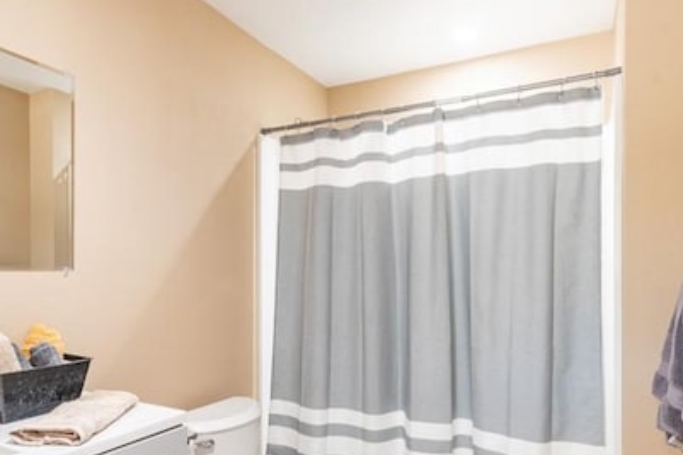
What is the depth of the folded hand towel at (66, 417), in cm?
124.7
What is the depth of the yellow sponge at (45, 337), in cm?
146.6
